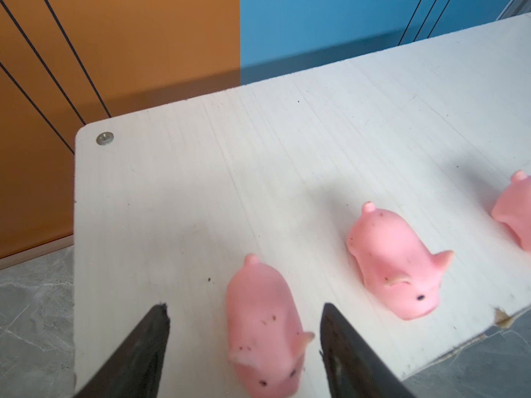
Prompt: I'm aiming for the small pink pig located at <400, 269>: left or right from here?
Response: Easy: right.

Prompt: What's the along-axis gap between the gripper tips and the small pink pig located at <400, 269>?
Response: 16 millimetres ahead.

